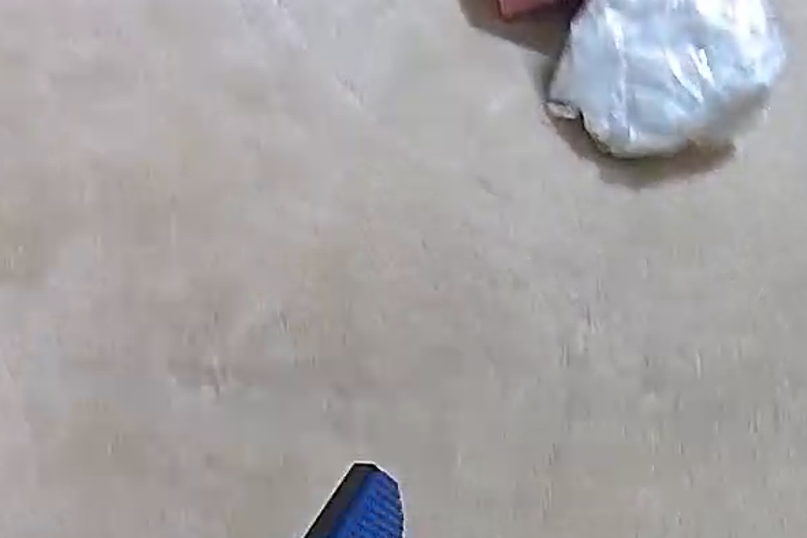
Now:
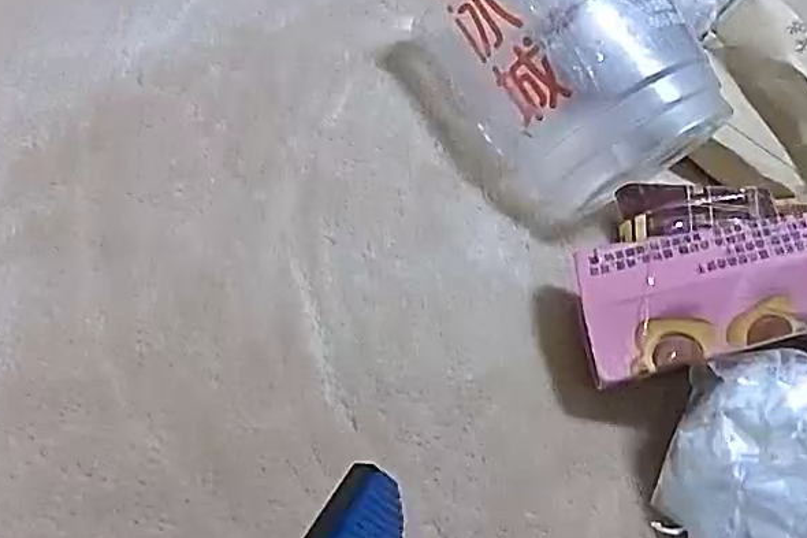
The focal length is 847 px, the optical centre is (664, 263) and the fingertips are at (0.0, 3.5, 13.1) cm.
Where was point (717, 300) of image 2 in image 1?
out of view
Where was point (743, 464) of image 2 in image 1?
[625, 39]
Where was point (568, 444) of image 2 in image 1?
[472, 42]
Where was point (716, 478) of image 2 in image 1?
[601, 54]
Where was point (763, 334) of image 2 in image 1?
out of view
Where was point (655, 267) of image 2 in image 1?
out of view
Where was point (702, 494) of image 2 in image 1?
[591, 71]
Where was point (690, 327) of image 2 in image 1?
out of view
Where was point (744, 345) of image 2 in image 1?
out of view
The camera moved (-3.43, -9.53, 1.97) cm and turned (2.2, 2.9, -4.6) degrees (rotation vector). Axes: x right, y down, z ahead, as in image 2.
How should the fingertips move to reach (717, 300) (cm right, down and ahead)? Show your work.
In image 1: out of view, so can't triangulate
Depth ≈ 19.5 cm
Right of the camera = (x − centre x) × depth / focal length = (717 − 664) × 19.5 / 847 = 1.2 cm
Down from the camera = (y − centre y) × depth / focal length = (300 − 263) × 19.5 / 847 = 0.9 cm
Offset = (right, down, depth) − fingertips = (1.2, 0.9, 19.5) − (0.0, 3.5, 13.1) = (1.2, -2.6, 6.4) cm
Between the fingers? no
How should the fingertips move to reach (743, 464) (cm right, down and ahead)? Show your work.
In image 1: (625, 39)
Lens distortion: small
Corrected for the turn = (625, 39) rotated by (-2.2, -2.9, 4.6) degrees = (599, 69)
Shift in y = 69 − 464 = -395 px
Pixels from centre = 69 − 263 = -194 px
Depth = (focal length × move down − pixels from centre × move ahead) / shift = (847 × (-9.53) − (-194) × 1.97) / (-395) = (-8071.91 − (-382.18)) / (-395) = -7689.73 / (-395) = 19.5 cm
Right of the camera = (x − centre x) × depth / focal length = (743 − 664) × 19.5 / 847 = 1.8 cm
Down from the camera = (y − centre y) × depth / focal length = (464 − 263) × 19.5 / 847 = 4.6 cm
Offset = (right, down, depth) − fingertips = (1.8, 4.6, 19.5) − (0.0, 3.5, 13.1) = (1.8, 1.1, 6.4) cm
Between the fingers? no
